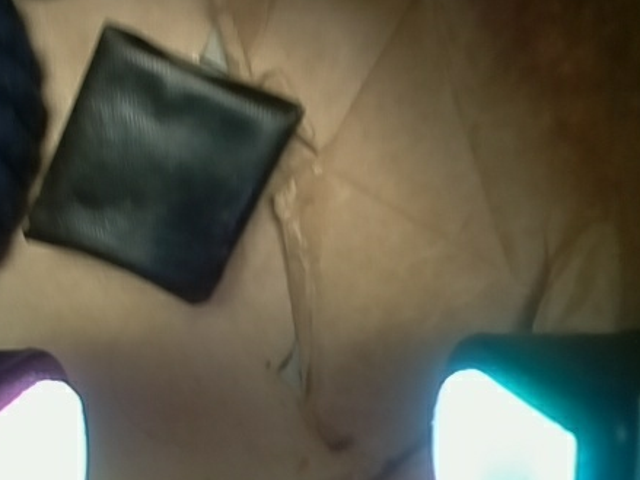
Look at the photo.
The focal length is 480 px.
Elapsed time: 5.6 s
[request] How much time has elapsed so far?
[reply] So far, 5.6 seconds have elapsed.
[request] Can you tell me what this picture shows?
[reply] A black, leathery-looking square item lies on a creased tan surface, with a dark textured object at the left edge and two brightly glowing gripper fingers at the bottom.
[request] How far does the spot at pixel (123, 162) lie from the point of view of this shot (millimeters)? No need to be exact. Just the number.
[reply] 91
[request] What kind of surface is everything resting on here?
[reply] It is a wrinkled, creased brownish-tan surface with some torn-looking spots.
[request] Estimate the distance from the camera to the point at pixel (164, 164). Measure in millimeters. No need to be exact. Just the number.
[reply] 92
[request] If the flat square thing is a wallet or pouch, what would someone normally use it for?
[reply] Carrying money, cards or small items
